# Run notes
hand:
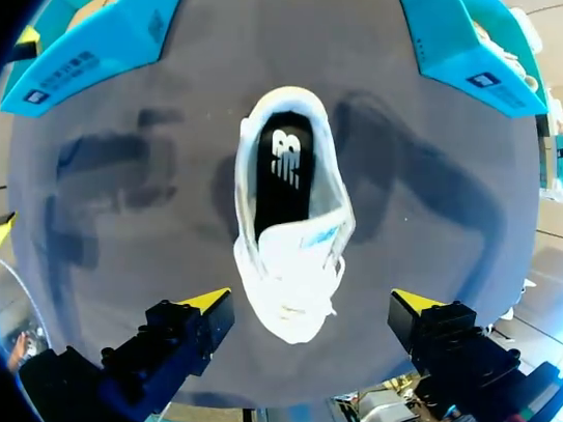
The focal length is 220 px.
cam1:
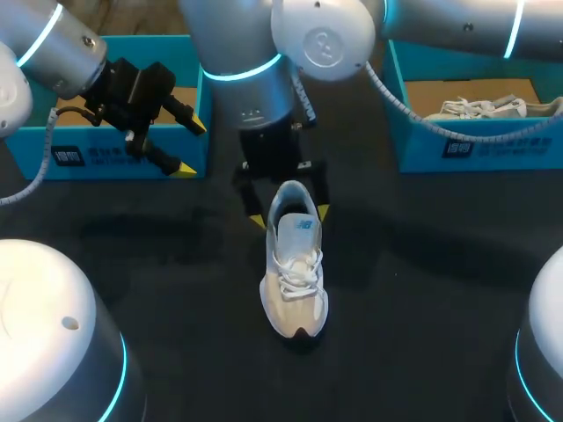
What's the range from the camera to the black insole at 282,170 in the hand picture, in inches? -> 8.6 in
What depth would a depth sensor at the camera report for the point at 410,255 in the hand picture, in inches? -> 11.8 in
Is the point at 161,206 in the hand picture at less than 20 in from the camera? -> yes
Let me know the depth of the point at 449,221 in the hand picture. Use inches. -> 11.9 in
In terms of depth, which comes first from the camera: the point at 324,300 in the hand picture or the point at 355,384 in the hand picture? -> the point at 324,300 in the hand picture
